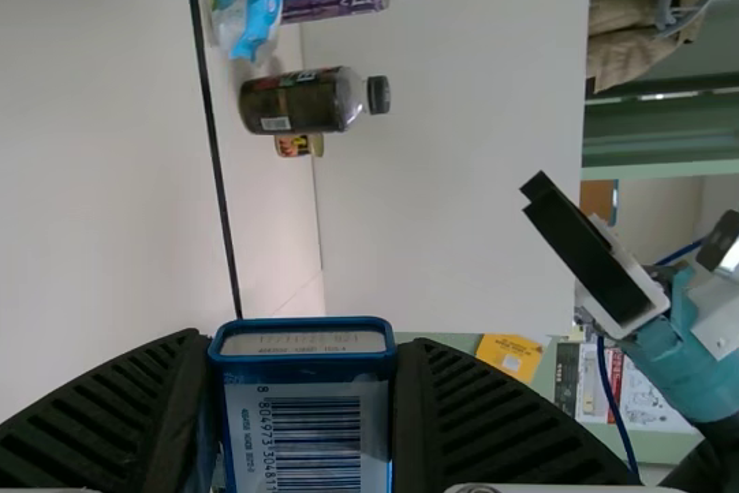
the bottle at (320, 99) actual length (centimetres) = 16.8
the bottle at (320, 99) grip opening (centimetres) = 6.5
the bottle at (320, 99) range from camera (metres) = 0.570
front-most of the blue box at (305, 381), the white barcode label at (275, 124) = blue box
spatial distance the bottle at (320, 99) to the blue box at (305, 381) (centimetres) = 51.4
